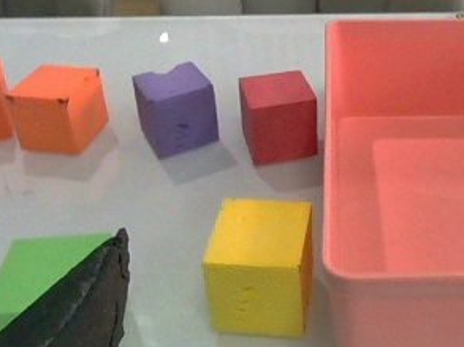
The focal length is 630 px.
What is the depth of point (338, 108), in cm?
60.5
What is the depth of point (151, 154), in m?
0.589
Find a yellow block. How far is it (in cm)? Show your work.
Position in the image: (257, 262)
Endpoints: (257, 200), (257, 333)
Apparent size = 333 - 200 = 133 px
Physical size ≈ 8.4 cm
Distance = focal length * physical size / apparent size = 630 * 8.4 / 133 = 39.8 cm
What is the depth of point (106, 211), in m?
0.520
